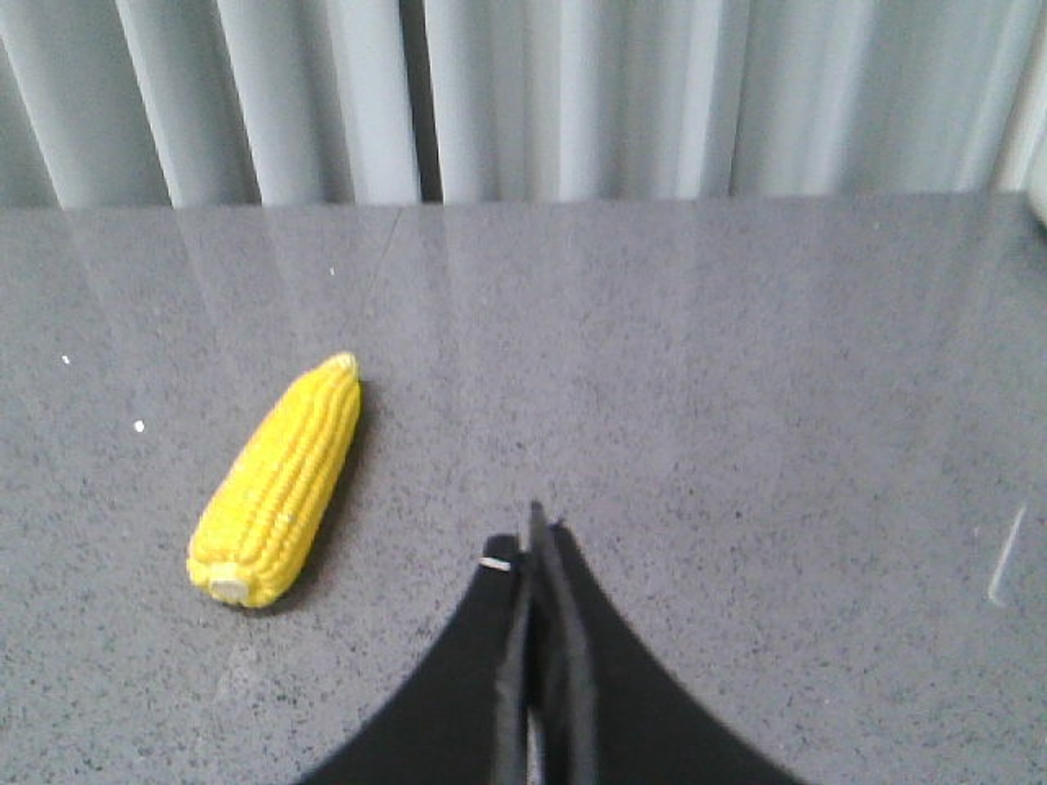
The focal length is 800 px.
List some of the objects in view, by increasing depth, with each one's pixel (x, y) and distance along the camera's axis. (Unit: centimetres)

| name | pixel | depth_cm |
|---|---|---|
| yellow corn cob | [256, 535] | 35.4 |
| white curtain | [103, 102] | 73.5 |

